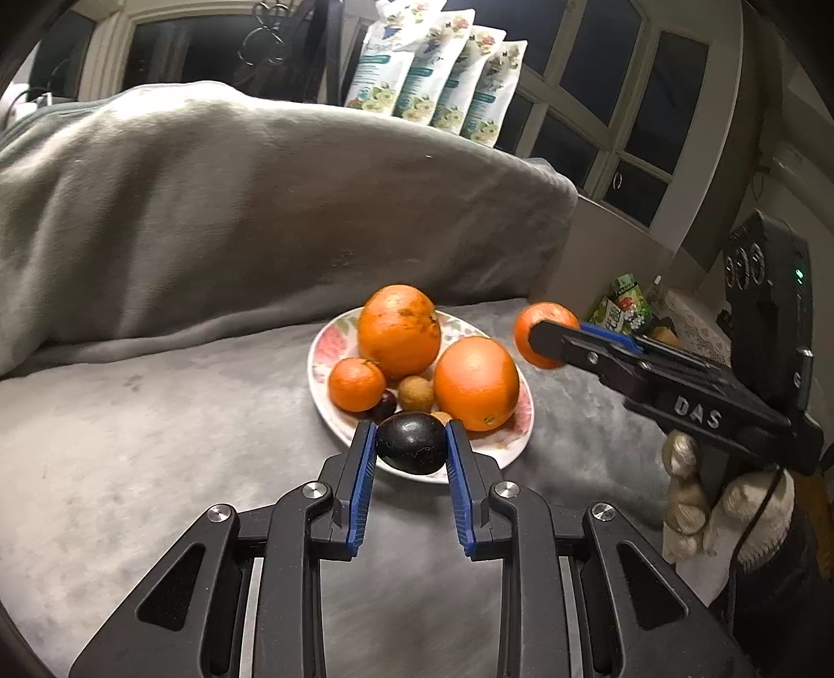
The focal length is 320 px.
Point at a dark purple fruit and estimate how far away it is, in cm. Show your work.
Location: (412, 443)
Endpoints: (410, 473), (412, 412)
Span in the image = sqrt((412 - 410)^2 + (473 - 412)^2) = 61 px
Real span ≈ 2.2 cm
Distance from the camera = focal length * real span / span in the image = 320 * 2.2 / 61 = 11.5 cm
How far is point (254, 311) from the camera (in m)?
0.266
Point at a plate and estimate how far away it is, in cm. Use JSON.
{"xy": [334, 344], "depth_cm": 24.5}
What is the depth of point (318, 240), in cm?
25.2
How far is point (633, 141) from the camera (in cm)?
128.0
